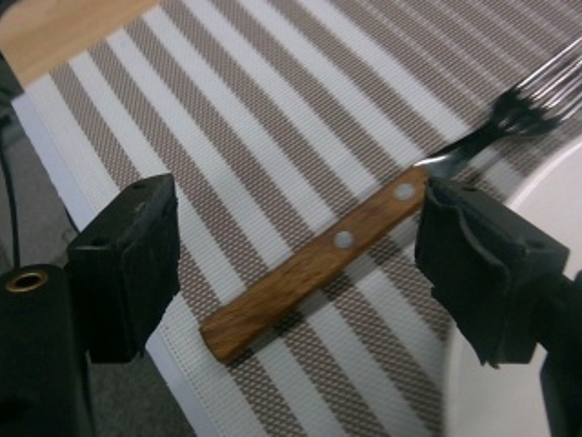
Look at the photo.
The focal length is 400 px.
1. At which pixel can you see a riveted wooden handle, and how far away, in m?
(324, 261), 0.15 meters
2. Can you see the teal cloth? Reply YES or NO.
NO
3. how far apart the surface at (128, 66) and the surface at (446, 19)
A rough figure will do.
Around 0.16 meters
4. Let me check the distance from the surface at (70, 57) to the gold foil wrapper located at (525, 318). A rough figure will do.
Not visible
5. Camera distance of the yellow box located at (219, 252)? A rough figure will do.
Not in frame
